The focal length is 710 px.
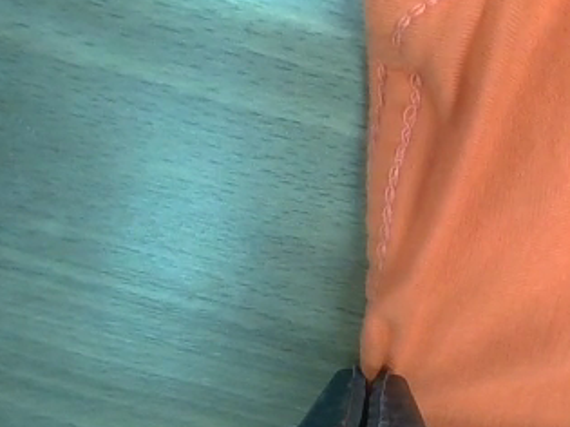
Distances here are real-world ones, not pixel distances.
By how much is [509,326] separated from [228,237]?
0.059 metres

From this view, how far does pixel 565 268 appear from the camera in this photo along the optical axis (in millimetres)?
135

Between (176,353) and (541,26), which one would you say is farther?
(176,353)

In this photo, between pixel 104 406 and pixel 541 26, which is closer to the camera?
pixel 541 26

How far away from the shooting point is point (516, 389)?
0.141 meters

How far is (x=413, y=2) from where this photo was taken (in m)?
0.128

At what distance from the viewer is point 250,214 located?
142 millimetres

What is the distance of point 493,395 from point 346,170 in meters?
0.056

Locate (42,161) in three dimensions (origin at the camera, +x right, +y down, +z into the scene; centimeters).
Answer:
(-4.4, -0.9, 14.2)

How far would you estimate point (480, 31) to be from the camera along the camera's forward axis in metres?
0.129

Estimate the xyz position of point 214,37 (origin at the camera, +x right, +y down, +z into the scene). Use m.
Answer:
(-0.012, -0.031, 0.135)

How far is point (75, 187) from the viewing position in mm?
143

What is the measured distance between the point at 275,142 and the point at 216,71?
0.016 m

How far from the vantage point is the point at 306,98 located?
136 mm

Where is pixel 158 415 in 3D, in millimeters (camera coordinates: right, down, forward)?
(-27, 43, 153)

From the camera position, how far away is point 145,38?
13.6 centimetres

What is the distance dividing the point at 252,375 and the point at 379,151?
0.054 meters

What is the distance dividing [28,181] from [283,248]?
49 millimetres

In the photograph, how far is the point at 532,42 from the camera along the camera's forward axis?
129 millimetres
